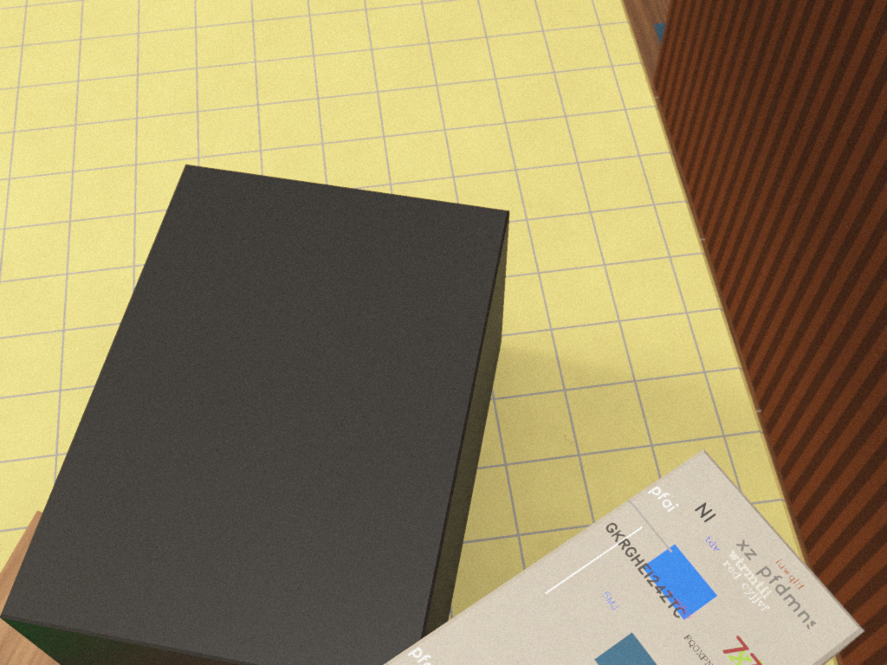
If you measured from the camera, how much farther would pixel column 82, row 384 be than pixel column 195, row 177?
about 6.0 cm

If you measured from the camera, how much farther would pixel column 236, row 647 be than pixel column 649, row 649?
about 10.1 cm

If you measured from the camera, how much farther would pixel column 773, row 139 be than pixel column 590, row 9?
about 64.9 cm

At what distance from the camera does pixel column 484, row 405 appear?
about 37.9 cm

